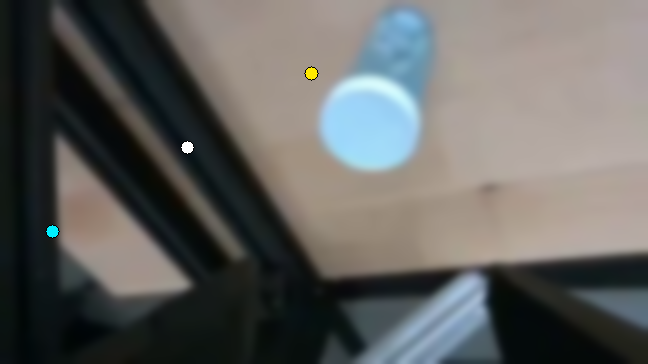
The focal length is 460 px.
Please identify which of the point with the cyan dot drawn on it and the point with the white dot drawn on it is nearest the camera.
point with the cyan dot drawn on it
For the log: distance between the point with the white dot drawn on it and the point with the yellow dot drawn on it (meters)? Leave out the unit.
0.067
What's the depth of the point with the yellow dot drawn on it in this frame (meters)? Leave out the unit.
0.190
